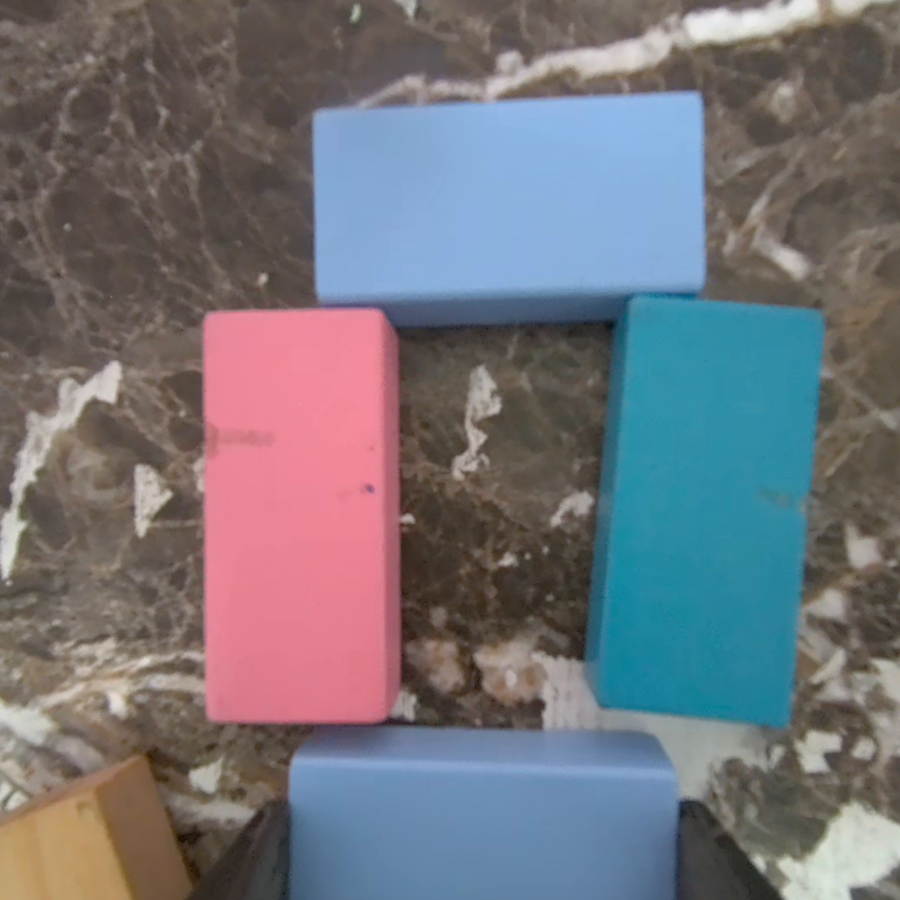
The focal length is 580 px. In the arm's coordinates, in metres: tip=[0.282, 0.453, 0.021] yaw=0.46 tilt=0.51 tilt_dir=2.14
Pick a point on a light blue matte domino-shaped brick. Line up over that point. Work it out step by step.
Light blue matte domino-shaped brick: pixel (482, 842)
Going straight down, the gripper lands at: (481, 837)
Offset right in the picture: about 0.000 m
Offset up in the picture: about 0.003 m
Picture right, in the arm's axes = (cos(yaw), sin(yaw)) = (cos(0.46), sin(0.46)) = (0.896, 0.444)
Picture up, in the arm's axes = (-sin(yaw), cos(yaw)) = (-0.444, 0.896)
Move = offset right * picture right + offset up * picture up = 0.000 * (0.896, 0.444) + 0.003 * (-0.444, 0.896) = (-0.001, 0.003) m
New position = tip + move = (0.282, 0.453) + (-0.001, 0.003) = (0.281, 0.456) m
Length of the move = sqrt((-0.001)^2 + 0.003^2) = 0.003 m
Lined up before the move (within 0.02 m)? 0.003 < 0.02, so yes
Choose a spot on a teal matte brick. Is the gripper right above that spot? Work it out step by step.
Teal matte brick: pixel (704, 512)
Going straight down, the gripper lands at: (481, 837)
Offset right in the picture: about 0.034 m
Offset up in the picture: about 0.050 m
Picture right, in the arm's axes = (cos(yaw), sin(yaw)) = (cos(0.46), sin(0.46)) = (0.896, 0.444)
Picture up, in the arm's axes = (-sin(yaw), cos(yaw)) = (-0.444, 0.896)
Move = offset right * picture right + offset up * picture up = 0.034 * (0.896, 0.444) + 0.050 * (-0.444, 0.896) = (0.008, 0.060) m
New position = tip + move = (0.282, 0.453) + (0.008, 0.060) = (0.290, 0.513) m
Length of the move = sqrt(0.008^2 + 0.060^2) = 0.061 m
Lined up (within 0.02 m)? 0.061 >= 0.02, so no
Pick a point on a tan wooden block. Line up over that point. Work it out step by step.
Tan wooden block: pixel (70, 873)
Going straight down, the gripper lands at: (481, 837)
Offset right in the picture: about -0.066 m
Offset up in the picture: about -0.004 m
Picture right, in the arm's axes = (cos(yaw), sin(yaw)) = (cos(0.46), sin(0.46)) = (0.896, 0.444)
Picture up, in the arm's axes = (-sin(yaw), cos(yaw)) = (-0.444, 0.896)
Move = offset right * picture right + offset up * picture up = -0.066 * (0.896, 0.444) + (-0.004) * (-0.444, 0.896) = (-0.057, -0.033) m
New position = tip + move = (0.282, 0.453) + (-0.057, -0.033) = (0.225, 0.420) m
Length of the move = sqrt((-0.057)^2 + (-0.033)^2) = 0.066 m
Lined up before the move (within 0.02 m)? 0.066 >= 0.02, so no
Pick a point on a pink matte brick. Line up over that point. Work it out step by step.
Pink matte brick: pixel (298, 516)
Going straight down, the gripper lands at: (481, 837)
Offset right in the picture: about -0.028 m
Offset up in the picture: about 0.049 m
Picture right, in the arm's axes = (cos(yaw), sin(yaw)) = (cos(0.46), sin(0.46)) = (0.896, 0.444)
Picture up, in the arm's axes = (-sin(yaw), cos(yaw)) = (-0.444, 0.896)
Move = offset right * picture right + offset up * picture up = -0.028 * (0.896, 0.444) + 0.049 * (-0.444, 0.896) = (-0.047, 0.031) m
New position = tip + move = (0.282, 0.453) + (-0.047, 0.031) = (0.235, 0.484) m
Length of the move = sqrt((-0.047)^2 + 0.031^2) = 0.056 m
Lined up before the move (within 0.02 m)? 0.056 >= 0.02, so no
